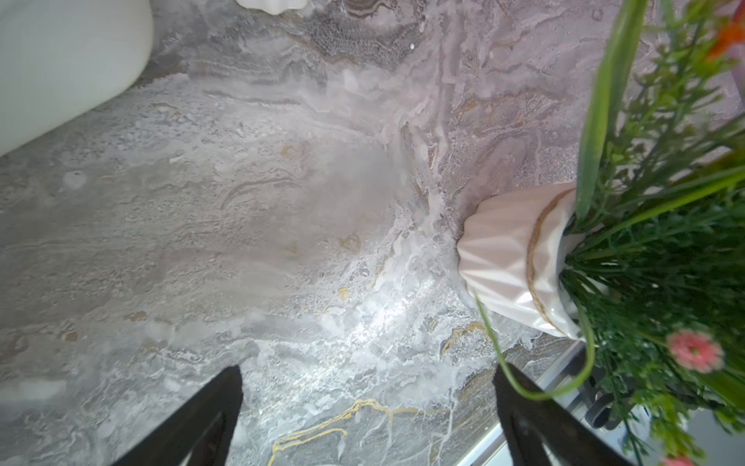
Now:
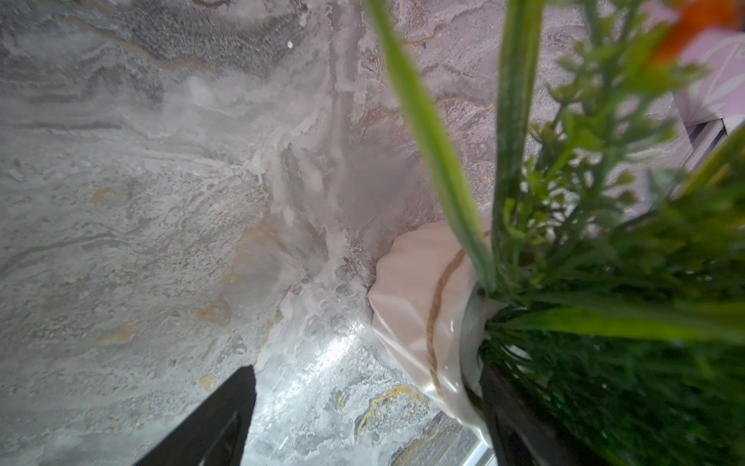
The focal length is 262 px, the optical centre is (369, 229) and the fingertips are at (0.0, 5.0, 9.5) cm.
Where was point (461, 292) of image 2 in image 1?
[560, 221]
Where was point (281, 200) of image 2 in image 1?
[398, 165]
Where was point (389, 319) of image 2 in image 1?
[485, 254]
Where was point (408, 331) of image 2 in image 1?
[506, 257]
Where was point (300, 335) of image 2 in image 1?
[405, 269]
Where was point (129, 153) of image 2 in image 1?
[304, 122]
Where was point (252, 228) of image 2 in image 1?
[378, 184]
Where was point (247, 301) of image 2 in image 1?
[371, 238]
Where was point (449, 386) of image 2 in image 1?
[546, 288]
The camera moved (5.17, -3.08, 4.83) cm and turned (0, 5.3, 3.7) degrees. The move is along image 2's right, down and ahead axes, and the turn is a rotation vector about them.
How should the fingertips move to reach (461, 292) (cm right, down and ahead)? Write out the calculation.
Same point in image 1: (560, 221)
Lens distortion: small
With the camera's turn undone = (560, 221) rotated by (0, -5.3, -3.7) degrees = (524, 211)
Disparity in y = 211 - 292 = -81 px
Pixels from centre = 211 - 229 = -18 px
Depth = (focal length × move down - pixels from centre × move ahead) / disparity = (262 × (-3.08) - (-18) × 4.83) / (-81) = (-806.96 - (-86.94)) / (-81) = -720.02 / (-81) = 8.9 cm
Right of the camera = (x - centre x) × depth / focal length = (461 - 369) × 8.9 / 262 = 3.1 cm
Down from the camera = (y - centre y) × depth / focal length = (292 - 229) × 8.9 / 262 = 2.1 cm
From the fingertips = (right, down, depth) - fingertips = (3.1, 2.1, 8.9) - (0.0, 5.0, 9.5) = (3.1, -2.9, -0.6) cm
Between the fingers? no
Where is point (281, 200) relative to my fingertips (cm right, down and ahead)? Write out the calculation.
Same point in image 1: (398, 165)
Lens distortion: small
With the camera's turn undone = (398, 165) rotated by (0, -5.3, -3.7) degrees = (370, 164)
Disparity in x = 370 - 281 = 89 px
Pixels from centre = 370 - 369 = 1 px
Depth = (focal length × move right - pixels from centre × move ahead) / disparity = (262 × 5.17 - 1 × 4.83) / 89 = (1354.54 - 4.83) / 89 = 1349.71 / 89 = 15.2 cm
Right of the camera ≈ -5.1 cm
Down from the camera ≈ -1.5 cm
From the fingertips = (right, down, depth) - fingertips = (-5.1, -1.5, 15.2) - (0.0, 5.0, 9.5) = (-5.1, -6.5, 5.7) cm
Between the fingers? no
